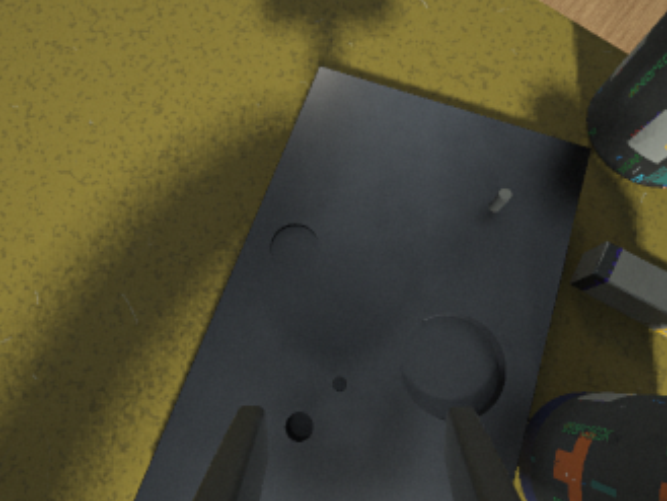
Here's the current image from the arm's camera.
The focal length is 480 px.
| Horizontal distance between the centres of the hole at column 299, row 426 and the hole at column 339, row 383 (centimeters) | 2.2 |
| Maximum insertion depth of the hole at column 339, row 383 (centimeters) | 0.7 |
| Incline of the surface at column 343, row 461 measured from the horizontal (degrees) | 0 |
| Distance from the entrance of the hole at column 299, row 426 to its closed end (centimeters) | 1.7 |
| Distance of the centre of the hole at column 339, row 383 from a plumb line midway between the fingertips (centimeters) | 1.3 |
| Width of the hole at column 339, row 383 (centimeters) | 0.6 |
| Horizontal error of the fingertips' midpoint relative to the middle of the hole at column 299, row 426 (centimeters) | 2.0 |
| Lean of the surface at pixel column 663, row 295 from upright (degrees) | 89 |
